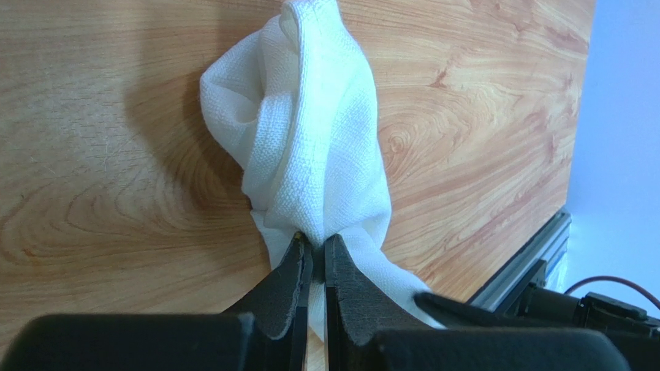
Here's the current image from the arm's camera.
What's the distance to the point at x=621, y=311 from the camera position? 43.1 cm from the camera.
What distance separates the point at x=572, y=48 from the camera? I'd estimate 54.4 cm.
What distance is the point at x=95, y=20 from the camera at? The depth is 10.8 cm.
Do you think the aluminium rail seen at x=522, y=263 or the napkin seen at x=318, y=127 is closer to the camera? It's the napkin.
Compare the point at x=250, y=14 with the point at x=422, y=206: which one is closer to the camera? The point at x=250, y=14 is closest.
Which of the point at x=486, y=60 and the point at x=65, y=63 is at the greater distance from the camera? I'd go with the point at x=486, y=60.
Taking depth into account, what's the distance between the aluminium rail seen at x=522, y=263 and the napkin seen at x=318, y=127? 47.9 cm
